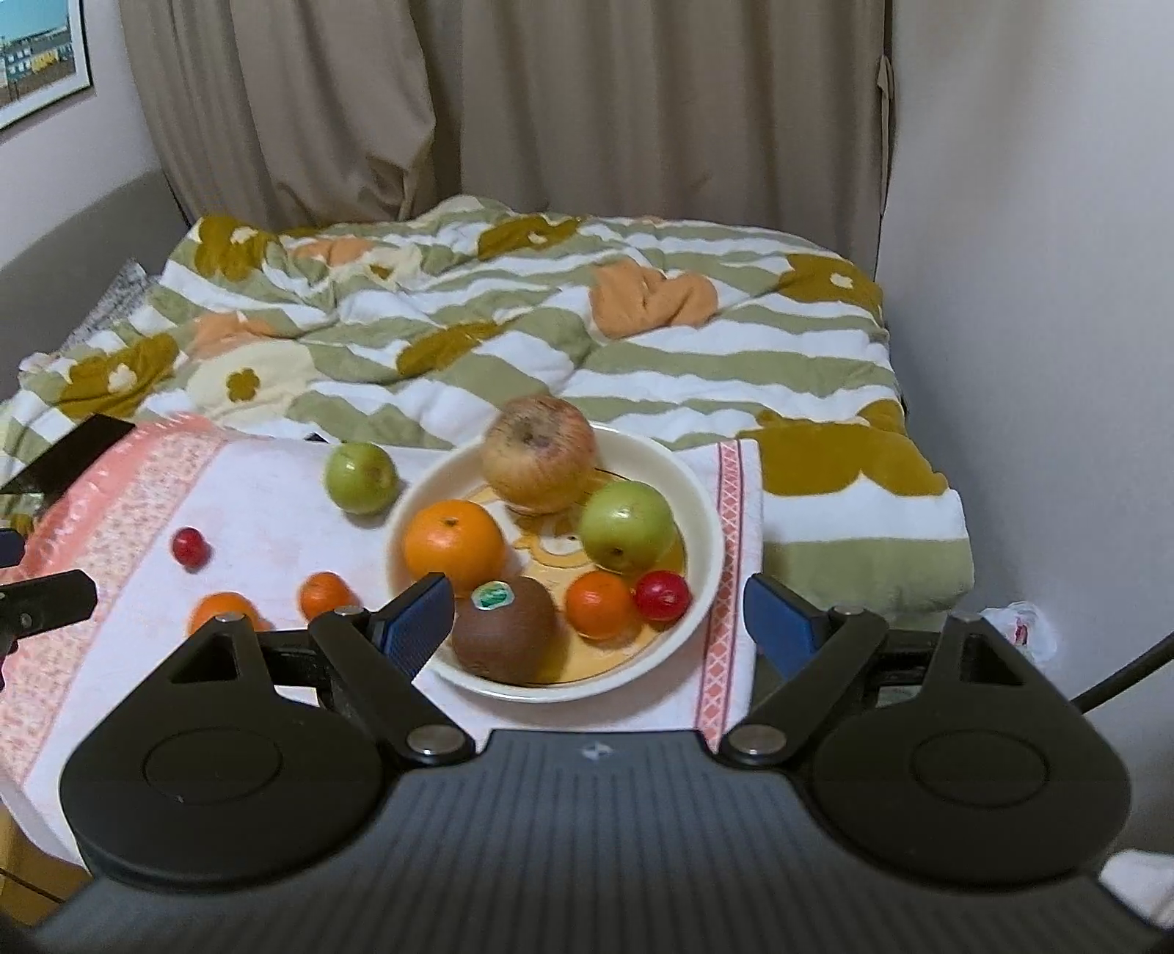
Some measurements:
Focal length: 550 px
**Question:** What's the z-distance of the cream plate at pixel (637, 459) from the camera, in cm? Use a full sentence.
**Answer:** The distance between the lens and the cream plate at pixel (637, 459) is 36.4 cm.

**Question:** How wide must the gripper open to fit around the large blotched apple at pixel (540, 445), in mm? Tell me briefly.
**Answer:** The large blotched apple at pixel (540, 445) measures 70 mm across.

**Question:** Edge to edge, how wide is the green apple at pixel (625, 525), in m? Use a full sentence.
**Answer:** To fit around the green apple at pixel (625, 525), the fingers should spread 0.054 m.

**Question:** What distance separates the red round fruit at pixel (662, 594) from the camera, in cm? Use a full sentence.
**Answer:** Relative to the camera, the red round fruit at pixel (662, 594) sits at a depth of 27.7 cm.

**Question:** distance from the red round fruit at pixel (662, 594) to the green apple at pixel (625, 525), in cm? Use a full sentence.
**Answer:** The estimated distance from the green apple at pixel (625, 525) to the red round fruit at pixel (662, 594) is 4.3 cm.

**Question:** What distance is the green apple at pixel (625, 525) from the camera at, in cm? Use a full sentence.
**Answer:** The distance between the lens and the green apple at pixel (625, 525) is 29.6 cm.

